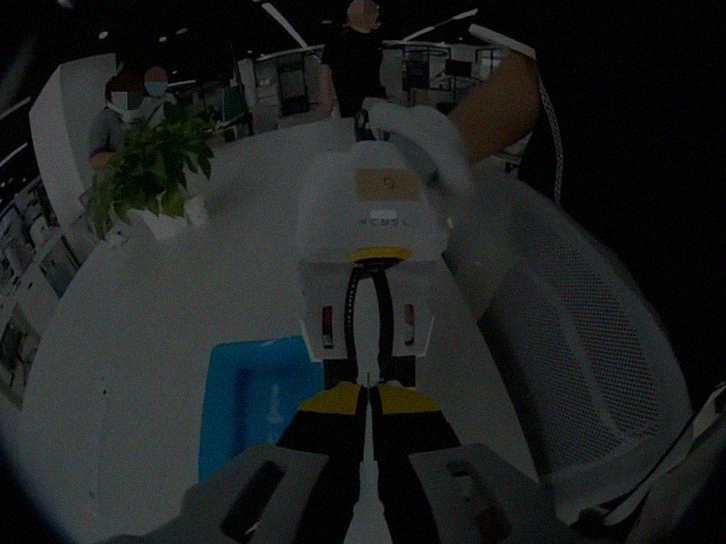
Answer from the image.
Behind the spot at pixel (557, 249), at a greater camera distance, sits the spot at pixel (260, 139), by 1039 mm.
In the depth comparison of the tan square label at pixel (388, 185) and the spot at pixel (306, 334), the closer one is the tan square label at pixel (388, 185).
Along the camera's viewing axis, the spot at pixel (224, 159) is 1053 mm out.
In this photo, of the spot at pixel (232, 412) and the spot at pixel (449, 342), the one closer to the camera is the spot at pixel (232, 412).
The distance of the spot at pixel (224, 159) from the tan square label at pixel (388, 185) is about 1289 mm.
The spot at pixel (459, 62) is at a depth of 3249 mm.
